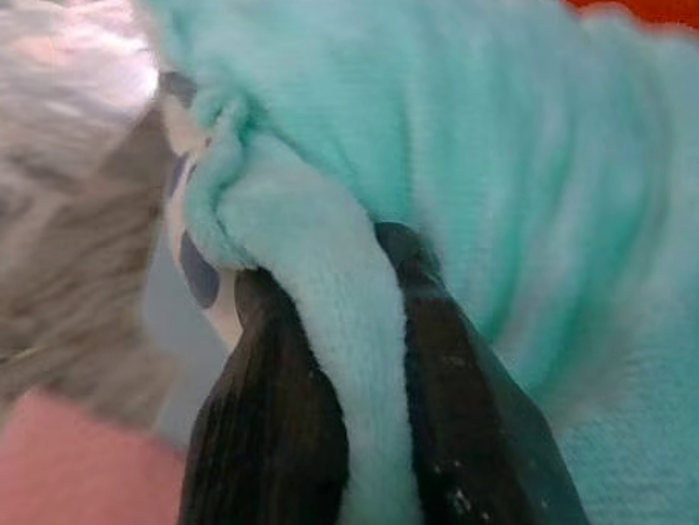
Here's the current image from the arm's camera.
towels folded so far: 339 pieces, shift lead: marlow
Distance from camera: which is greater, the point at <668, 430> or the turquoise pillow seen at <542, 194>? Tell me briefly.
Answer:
Farther: the turquoise pillow seen at <542, 194>
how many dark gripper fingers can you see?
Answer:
two of them
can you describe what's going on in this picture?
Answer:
a dark gripper is up close to some soft turquoise fabric, with a fold of it sitting between its fingers. there's something pink at the lower left, a bit of orange-red at the top right, and a blurry grey-brown area on the left.
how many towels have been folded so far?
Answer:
339 pieces have been folded so far.
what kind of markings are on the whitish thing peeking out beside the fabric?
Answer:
it has dark bluish-grey spots on it.
